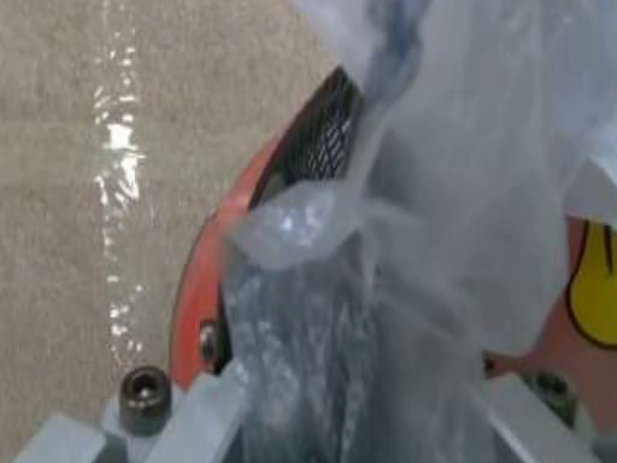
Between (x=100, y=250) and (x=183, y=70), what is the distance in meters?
0.154

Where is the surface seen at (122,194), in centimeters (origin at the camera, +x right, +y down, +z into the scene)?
(-14.9, -2.2, 45.9)

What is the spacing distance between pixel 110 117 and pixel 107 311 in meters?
0.126

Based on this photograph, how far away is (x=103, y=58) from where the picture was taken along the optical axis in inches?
19.22

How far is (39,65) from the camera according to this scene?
46.1 centimetres

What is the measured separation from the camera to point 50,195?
1.417ft

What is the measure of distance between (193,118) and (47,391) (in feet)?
0.698

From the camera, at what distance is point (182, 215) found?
1.572ft

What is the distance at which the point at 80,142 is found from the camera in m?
0.456

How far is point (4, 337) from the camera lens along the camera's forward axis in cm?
38.8

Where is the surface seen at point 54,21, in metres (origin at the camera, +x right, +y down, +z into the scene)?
(-0.215, -0.134, 0.478)

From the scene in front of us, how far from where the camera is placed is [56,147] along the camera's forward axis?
445 mm

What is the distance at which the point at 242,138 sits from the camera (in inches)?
20.96

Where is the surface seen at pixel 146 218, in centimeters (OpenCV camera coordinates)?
(-13.0, -0.8, 46.3)

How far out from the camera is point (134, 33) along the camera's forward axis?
0.511m
